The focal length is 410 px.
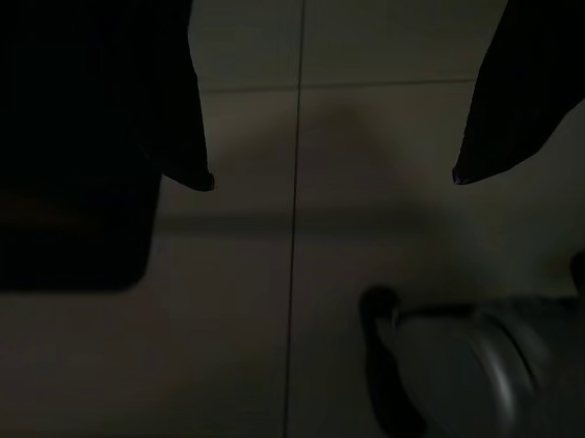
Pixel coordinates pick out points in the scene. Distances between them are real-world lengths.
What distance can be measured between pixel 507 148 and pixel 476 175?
1.4cm

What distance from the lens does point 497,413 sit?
0.18m

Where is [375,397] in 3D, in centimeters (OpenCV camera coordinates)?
(10.2, 21.9, 49.6)

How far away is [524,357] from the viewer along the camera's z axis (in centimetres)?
18.7

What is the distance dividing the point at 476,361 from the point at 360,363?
0.34 meters

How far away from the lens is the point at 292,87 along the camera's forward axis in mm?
696

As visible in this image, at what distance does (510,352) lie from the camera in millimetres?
187

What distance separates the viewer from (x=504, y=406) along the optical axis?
18.0cm

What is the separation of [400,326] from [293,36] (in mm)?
595

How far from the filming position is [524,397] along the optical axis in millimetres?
178

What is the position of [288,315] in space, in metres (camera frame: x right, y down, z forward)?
(-0.006, 0.131, 0.559)

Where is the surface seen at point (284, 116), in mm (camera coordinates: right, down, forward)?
(-14, -165, 677)

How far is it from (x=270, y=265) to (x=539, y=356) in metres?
0.44

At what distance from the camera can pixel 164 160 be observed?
3.77 inches

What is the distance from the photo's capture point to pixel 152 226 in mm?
645

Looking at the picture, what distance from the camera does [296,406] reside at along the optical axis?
511 millimetres

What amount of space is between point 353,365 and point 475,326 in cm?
33.9
